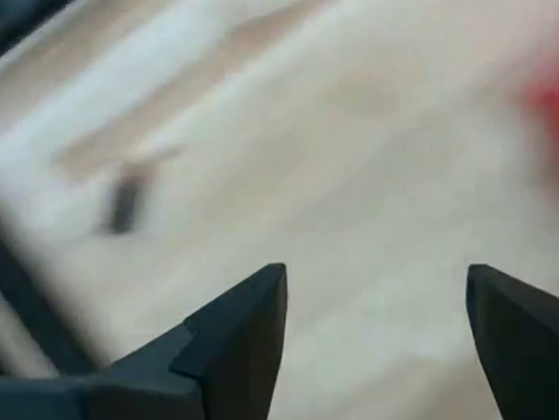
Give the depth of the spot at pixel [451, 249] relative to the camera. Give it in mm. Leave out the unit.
277
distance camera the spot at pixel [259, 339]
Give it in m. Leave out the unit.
0.082
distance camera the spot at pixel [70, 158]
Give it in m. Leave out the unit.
0.311
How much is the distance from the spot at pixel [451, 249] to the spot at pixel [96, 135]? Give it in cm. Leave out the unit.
23.5
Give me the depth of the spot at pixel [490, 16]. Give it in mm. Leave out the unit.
261
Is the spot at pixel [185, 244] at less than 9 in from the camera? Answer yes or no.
No.
